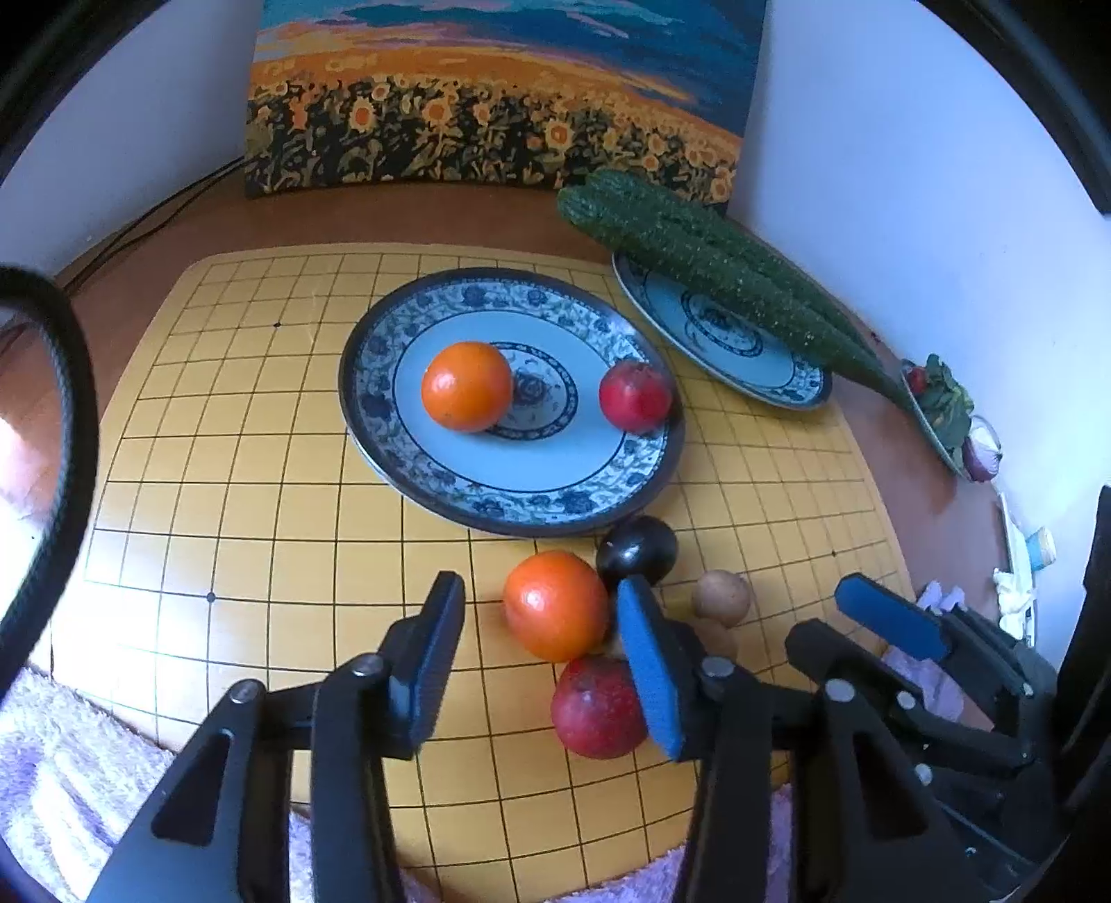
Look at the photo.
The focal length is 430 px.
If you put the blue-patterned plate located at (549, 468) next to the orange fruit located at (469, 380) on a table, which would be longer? the blue-patterned plate
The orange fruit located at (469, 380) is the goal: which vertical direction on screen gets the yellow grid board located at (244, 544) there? up
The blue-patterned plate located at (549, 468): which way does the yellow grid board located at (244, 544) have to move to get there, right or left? right
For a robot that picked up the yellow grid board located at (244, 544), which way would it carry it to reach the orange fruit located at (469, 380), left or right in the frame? right
